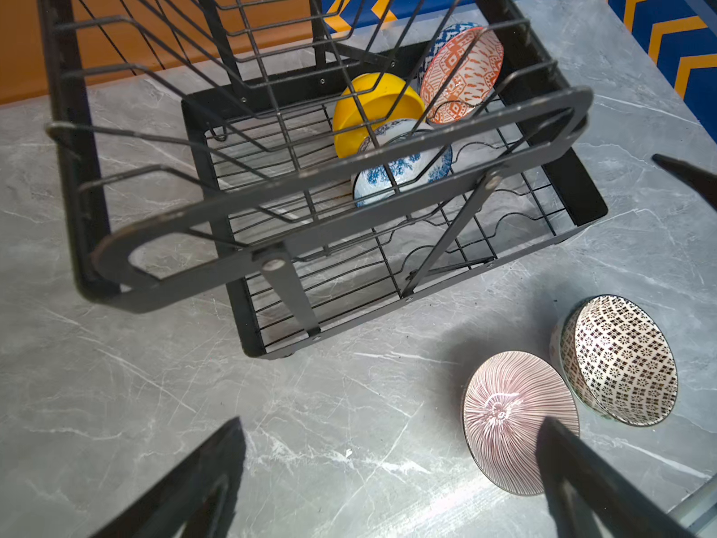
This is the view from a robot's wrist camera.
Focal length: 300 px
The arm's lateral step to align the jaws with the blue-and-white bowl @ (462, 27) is 8.3 cm to the right.
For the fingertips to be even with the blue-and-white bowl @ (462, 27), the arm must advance 35.4 cm.
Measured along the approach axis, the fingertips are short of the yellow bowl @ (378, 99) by 27.7 cm.
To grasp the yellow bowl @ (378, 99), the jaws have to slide left.
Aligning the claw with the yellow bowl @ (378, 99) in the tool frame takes 1.1 cm to the left and 8.9 cm up.
